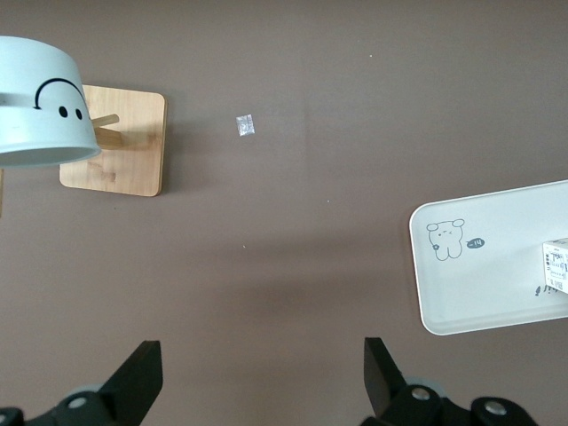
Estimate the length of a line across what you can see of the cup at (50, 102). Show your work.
Physical size ≈ 10.2 cm
Edge pixels: (50, 45), (50, 163)
Size in the image = 163 - 45 = 118 px
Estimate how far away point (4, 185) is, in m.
0.555
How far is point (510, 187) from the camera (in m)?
0.529
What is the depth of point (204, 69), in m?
0.522
